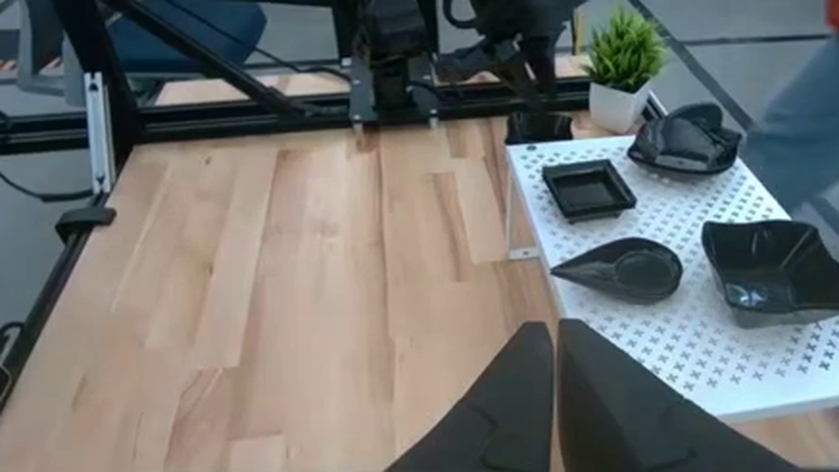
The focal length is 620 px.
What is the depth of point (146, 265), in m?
0.667
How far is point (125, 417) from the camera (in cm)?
52.7
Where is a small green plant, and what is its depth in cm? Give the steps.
Position in the image: (626, 45)
Opposite edges: (590, 39), (663, 64)
Apparent size = √((663 - 590)² + (64 - 39)²) = 77 px
Real size ≈ 10.2 cm
Distance = focal length × real size / apparent size = 620 × 10.2 / 77 = 82.1 cm
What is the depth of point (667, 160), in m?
0.552
